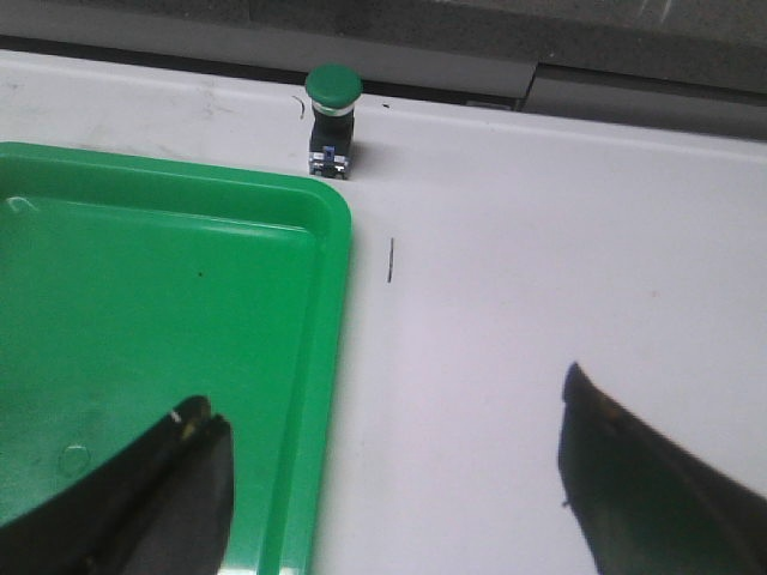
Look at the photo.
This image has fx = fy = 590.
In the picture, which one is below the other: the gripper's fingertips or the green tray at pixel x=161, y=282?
The gripper's fingertips.
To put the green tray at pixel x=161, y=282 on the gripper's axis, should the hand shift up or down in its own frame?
Down.
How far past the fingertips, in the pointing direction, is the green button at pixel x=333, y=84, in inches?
~12.3 in.
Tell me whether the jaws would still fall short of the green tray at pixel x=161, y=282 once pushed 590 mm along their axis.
No.
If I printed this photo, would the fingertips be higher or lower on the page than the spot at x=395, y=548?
Higher.
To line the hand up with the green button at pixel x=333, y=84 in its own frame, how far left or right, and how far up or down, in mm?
36 mm left, 51 mm up.
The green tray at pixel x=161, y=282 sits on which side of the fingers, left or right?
Left.
